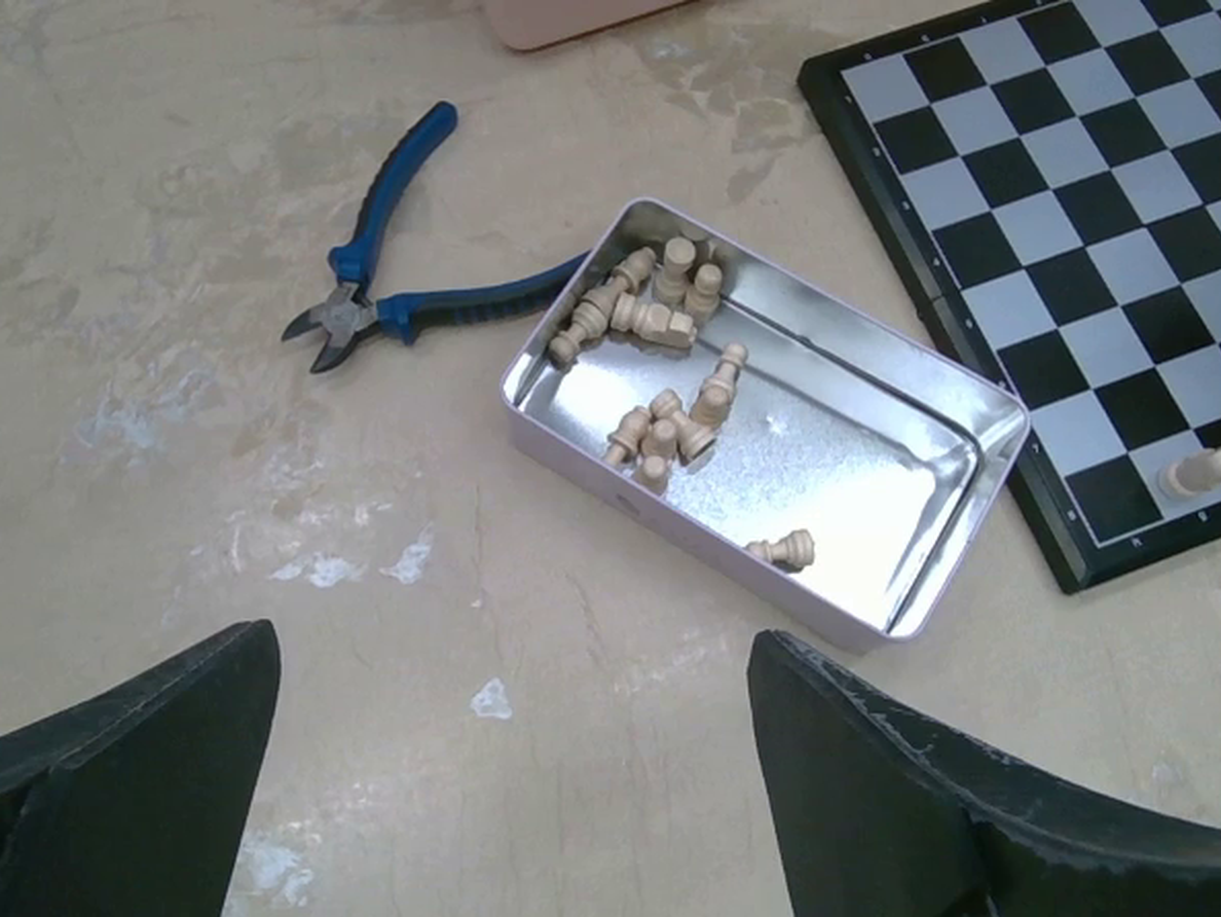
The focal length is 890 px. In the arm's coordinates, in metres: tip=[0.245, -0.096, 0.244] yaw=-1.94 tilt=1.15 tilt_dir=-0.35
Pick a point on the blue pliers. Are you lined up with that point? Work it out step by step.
Blue pliers: at (354, 317)
Where the gripper would land, going straight down: (554, 729)
Offset right in the picture ≈ -0.092 m
Offset up in the picture ≈ 0.181 m
Picture right, in the arm's axes = (cos(yaw), sin(yaw)) = (cos(-1.94), sin(-1.94)) = (-0.361, -0.933)
Picture up, in the arm's axes = (-sin(yaw), cos(yaw)) = (0.933, -0.361)
Move = offset right × picture right + offset up × picture up = -0.092 × (-0.361, -0.933) + 0.181 × (0.933, -0.361) = (0.202, 0.020) m
Target = tip + move = (0.245, -0.096) + (0.202, 0.020) = (0.447, -0.076) m
Distance to move = √(0.202² + 0.020²) = 0.203 m
Lined up (within 0.02 m)? 0.203 ≥ 0.02, so no
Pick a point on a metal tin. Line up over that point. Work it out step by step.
Metal tin: at (862, 453)
Where the gripper would land, going straight down: (554, 729)
Offset right in the picture ≈ 0.138 m
Offset up in the picture ≈ 0.121 m
Picture right, in the arm's axes = (cos(yaw), sin(yaw)) = (cos(-1.94), sin(-1.94)) = (-0.361, -0.933)
Picture up, in the arm's axes = (-sin(yaw), cos(yaw)) = (0.933, -0.361)
Move = offset right × picture right + offset up × picture up = 0.138 × (-0.361, -0.933) + 0.121 × (0.933, -0.361) = (0.063, -0.172) m
Target = tip + move = (0.245, -0.096) + (0.063, -0.172) = (0.308, -0.268) m
Distance to move = √(0.063² + (-0.172)²) = 0.183 m
Lined up before moving (within 0.02 m)? 0.183 ≥ 0.02, so no
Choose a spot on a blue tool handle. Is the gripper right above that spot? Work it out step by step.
Blue tool handle: at (354, 258)
Where the gripper would land, going straight down: (554, 729)
Offset right in the picture ≈ -0.093 m
Offset up in the picture ≈ 0.208 m
Picture right, in the arm's axes = (cos(yaw), sin(yaw)) = (cos(-1.94), sin(-1.94)) = (-0.361, -0.933)
Picture up, in the arm's axes = (-sin(yaw), cos(yaw)) = (0.933, -0.361)
Move = offset right × picture right + offset up × picture up = -0.093 × (-0.361, -0.933) + 0.208 × (0.933, -0.361) = (0.228, 0.012) m
Target = tip + move = (0.245, -0.096) + (0.228, 0.012) = (0.473, -0.084) m
Distance to move = √(0.228² + 0.012²) = 0.228 m
Lined up (within 0.02 m)? 0.228 ≥ 0.02, so no
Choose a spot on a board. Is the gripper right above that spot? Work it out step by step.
Board: at (1129, 163)
Where the gripper would land, going straight down: (554, 729)
Offset right in the picture ≈ 0.274 m
Offset up in the picture ≈ 0.262 m
Picture right, in the arm's axes = (cos(yaw), sin(yaw)) = (cos(-1.94), sin(-1.94)) = (-0.361, -0.933)
Picture up, in the arm's axes = (-sin(yaw), cos(yaw)) = (0.933, -0.361)
Move = offset right × picture right + offset up × picture up = 0.274 × (-0.361, -0.933) + 0.262 × (0.933, -0.361) = (0.146, -0.350) m
Target = tip + move = (0.245, -0.096) + (0.146, -0.350) = (0.391, -0.446) m
Distance to move = √(0.146² + (-0.350)²) = 0.379 m
Lined up (within 0.02 m)? 0.379 ≥ 0.02, so no
